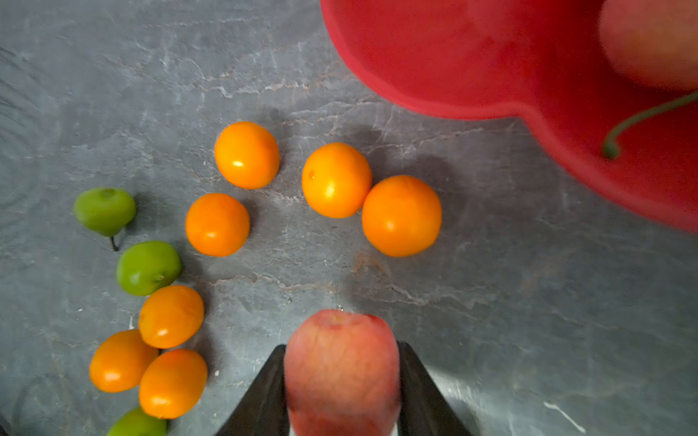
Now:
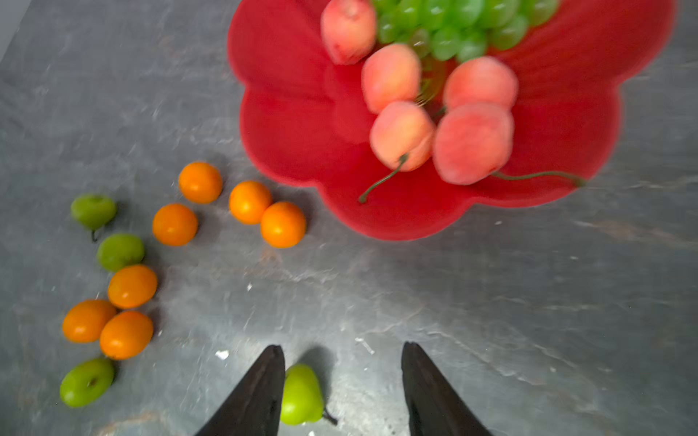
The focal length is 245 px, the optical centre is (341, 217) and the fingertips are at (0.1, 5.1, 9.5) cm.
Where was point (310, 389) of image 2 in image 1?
out of view
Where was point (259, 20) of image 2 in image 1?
out of view
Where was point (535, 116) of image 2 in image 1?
out of view
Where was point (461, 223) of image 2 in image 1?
out of view
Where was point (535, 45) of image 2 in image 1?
out of view
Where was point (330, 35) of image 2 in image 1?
out of view
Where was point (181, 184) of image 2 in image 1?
[219, 160]
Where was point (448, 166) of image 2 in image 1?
out of view
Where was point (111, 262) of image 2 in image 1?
[136, 284]
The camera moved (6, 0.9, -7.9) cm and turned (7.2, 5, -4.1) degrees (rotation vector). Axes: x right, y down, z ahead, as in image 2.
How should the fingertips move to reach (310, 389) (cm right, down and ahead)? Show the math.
Match in image 1: out of view, so can't triangulate
Depth ≈ 15.8 cm
Right of the camera ≈ -2.0 cm
Down from the camera ≈ 10.4 cm
Offset = (right, down, depth) − fingertips = (-2.0, 10.4, 15.8) − (0.1, 5.1, 9.5) = (-2.1, 5.3, 6.3) cm
Between the fingers? no
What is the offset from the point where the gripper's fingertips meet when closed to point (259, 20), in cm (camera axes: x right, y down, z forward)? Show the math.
Match in image 1: out of view, so can't triangulate
Depth ≈ 18.9 cm
Right of the camera ≈ -6.3 cm
Down from the camera ≈ -14.2 cm
Offset = (right, down, depth) − fingertips = (-6.3, -14.2, 18.9) − (0.1, 5.1, 9.5) = (-6.4, -19.3, 9.4) cm
Between the fingers? no
